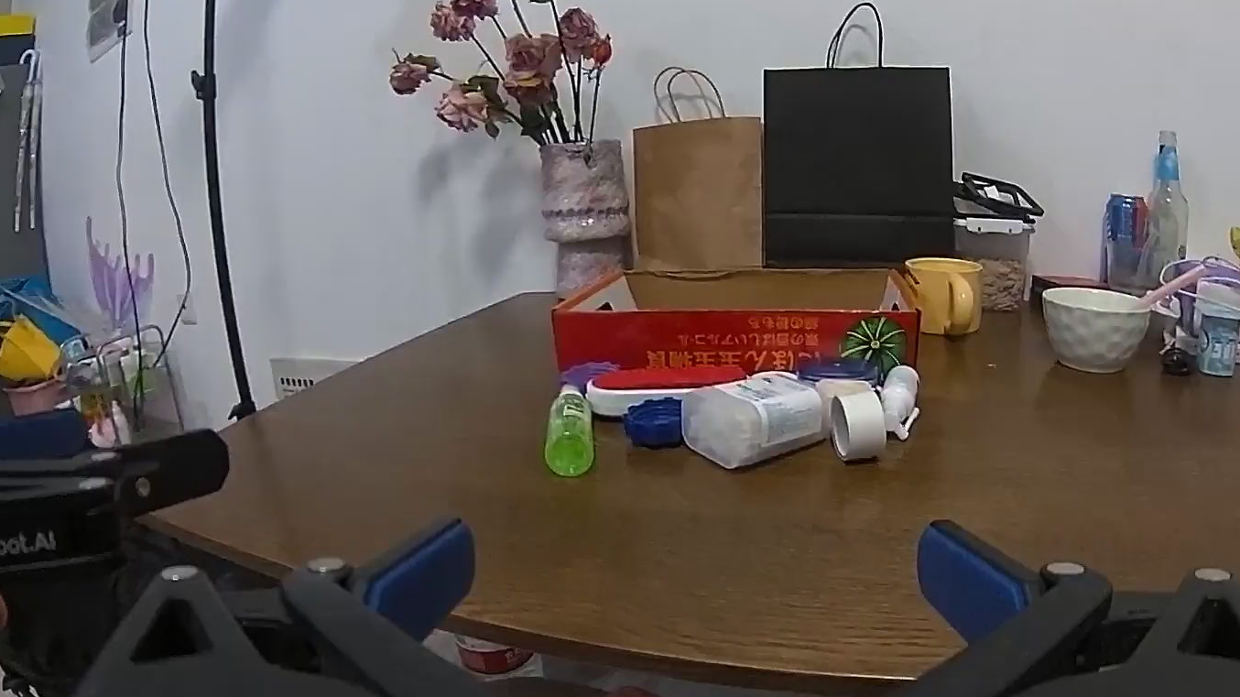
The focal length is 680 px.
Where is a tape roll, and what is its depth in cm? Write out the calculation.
Position in the image: (857, 420)
Edges: (852, 392), (863, 459)
Size in the image = sqrt((863 - 852)**2 + (459 - 392)**2) = 68 px
True size ~ 4.5 cm
Depth = focal length * true size / size in the image = 680 * 4.5 / 68 = 45.0 cm
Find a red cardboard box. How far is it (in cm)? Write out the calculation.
Position in the image: (760, 321)
Edges: (553, 324), (918, 319)
Size in the image = sqrt((918 - 553)**2 + (324 - 319)**2) = 365 px
True size ~ 32.9 cm
Depth = focal length * true size / size in the image = 680 * 32.9 / 365 = 61.3 cm
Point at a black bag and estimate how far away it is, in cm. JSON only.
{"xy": [857, 143], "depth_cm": 84.6}
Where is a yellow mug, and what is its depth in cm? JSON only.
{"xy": [949, 284], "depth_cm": 73.0}
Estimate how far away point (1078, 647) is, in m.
0.071
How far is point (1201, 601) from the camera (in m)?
0.067
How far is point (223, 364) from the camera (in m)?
1.494
